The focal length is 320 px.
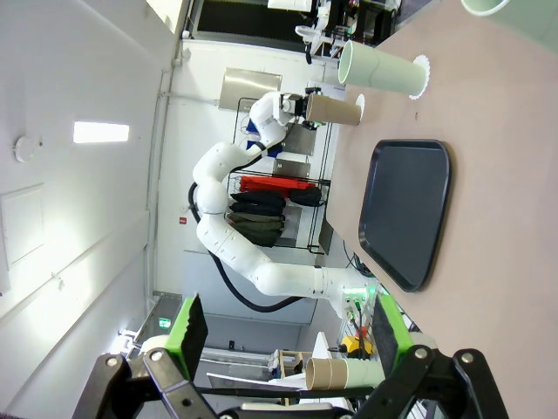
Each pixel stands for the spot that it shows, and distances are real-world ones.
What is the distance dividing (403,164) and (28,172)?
2.428 m

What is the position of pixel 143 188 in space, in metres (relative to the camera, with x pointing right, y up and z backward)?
(-1.914, 0.448, -4.059)

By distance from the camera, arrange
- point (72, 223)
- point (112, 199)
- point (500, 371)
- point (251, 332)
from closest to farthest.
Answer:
point (500, 371) < point (72, 223) < point (112, 199) < point (251, 332)

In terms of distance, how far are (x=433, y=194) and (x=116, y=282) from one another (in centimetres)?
395.8

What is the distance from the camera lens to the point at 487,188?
351 millimetres

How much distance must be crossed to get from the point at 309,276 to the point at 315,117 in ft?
1.636

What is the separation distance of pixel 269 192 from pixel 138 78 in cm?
225.1

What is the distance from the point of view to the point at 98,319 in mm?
3093

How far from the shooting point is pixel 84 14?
1.893m

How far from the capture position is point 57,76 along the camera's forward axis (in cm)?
184.5

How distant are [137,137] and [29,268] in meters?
2.232

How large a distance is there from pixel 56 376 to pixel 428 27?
349.4cm

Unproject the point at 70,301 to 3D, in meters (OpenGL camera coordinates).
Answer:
(-1.988, -0.752, -2.427)

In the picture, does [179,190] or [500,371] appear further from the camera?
[179,190]

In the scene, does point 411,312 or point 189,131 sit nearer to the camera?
point 411,312

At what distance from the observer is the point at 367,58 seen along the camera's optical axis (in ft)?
1.639

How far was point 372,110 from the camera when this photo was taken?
0.809 meters

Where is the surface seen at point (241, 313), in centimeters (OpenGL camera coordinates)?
(-58.1, -131.7, -434.4)

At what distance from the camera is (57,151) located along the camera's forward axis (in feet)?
6.857

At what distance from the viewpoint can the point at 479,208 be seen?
0.365 m

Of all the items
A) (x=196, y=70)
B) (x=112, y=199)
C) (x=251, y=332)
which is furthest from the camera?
(x=251, y=332)

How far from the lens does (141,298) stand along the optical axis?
4.457 meters

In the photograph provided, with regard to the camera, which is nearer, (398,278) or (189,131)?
(398,278)
